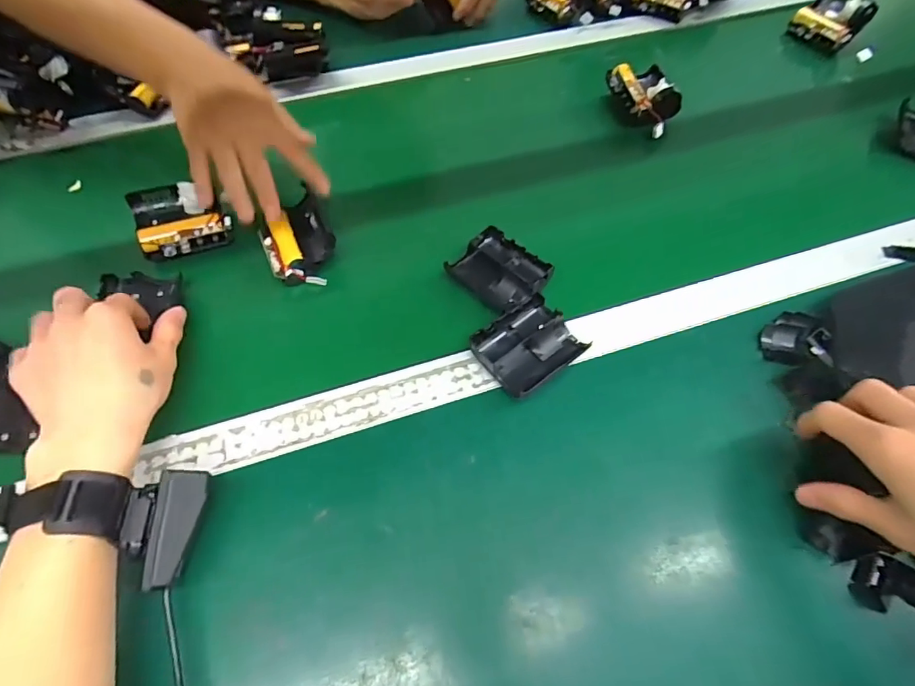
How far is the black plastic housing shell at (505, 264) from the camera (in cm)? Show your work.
Opposite edges: (468, 244), (540, 293)
Real span: about 8.1 cm
Span in the image = sqrt((540 - 468)^2 + (293 - 244)^2) = 87 px
Focal length: about 490 px
Depth = focal length * real span / span in the image = 490 * 8.1 / 87 = 45.6 cm
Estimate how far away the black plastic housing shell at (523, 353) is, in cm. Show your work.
Opposite edges: (486, 370), (563, 315)
Real span: about 7.8 cm
Span in the image = sqrt((563 - 486)^2 + (370 - 315)^2) = 95 px
Depth = focal length * real span / span in the image = 490 * 7.8 / 95 = 40.2 cm
